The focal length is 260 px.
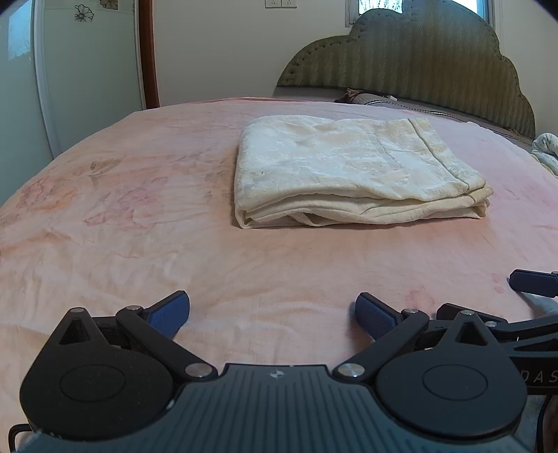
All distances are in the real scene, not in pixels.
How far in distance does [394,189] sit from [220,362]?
194 mm

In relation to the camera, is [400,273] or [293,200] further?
[293,200]

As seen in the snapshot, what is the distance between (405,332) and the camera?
7.8 cm

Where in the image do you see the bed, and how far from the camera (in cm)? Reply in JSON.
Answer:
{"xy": [139, 244], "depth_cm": 19.3}

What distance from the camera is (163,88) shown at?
132.1cm

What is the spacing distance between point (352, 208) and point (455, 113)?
5.817ft

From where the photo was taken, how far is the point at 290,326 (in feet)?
0.468

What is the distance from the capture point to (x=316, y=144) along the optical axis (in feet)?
0.983

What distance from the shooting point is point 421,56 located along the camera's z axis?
3.632 feet

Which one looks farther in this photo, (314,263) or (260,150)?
(260,150)

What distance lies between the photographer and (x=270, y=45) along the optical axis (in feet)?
3.882

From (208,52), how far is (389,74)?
105.6cm

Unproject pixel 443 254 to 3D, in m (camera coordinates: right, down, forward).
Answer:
(0.143, 0.017, 0.191)

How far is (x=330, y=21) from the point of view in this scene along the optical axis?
42.50 inches

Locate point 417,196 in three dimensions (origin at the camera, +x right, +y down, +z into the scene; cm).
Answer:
(12.8, -3.5, 21.1)

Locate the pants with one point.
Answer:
(352, 174)

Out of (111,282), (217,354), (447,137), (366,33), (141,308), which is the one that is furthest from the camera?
(366,33)

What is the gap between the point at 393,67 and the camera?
1179 mm

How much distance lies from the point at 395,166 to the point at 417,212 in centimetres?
6.6
